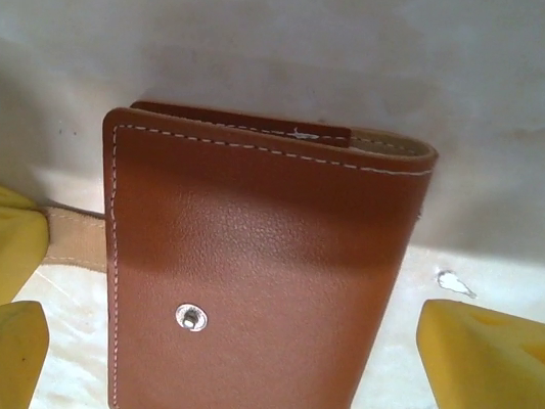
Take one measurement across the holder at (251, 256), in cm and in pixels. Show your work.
Physical size: about 7.5 cm
Edge pixels: (106, 255), (403, 255)
Apparent size = 403 - 106 = 297 px
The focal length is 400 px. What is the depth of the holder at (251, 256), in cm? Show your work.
Depth = focal length * physical size / apparent size = 400 * 7.5 / 297 = 10.1 cm
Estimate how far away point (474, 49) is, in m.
0.09
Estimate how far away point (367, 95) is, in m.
0.10
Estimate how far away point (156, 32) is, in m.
0.10
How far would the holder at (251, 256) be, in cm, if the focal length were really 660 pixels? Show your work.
Depth = focal length * physical size / apparent size = 660 * 7.5 / 297 = 16.7 cm
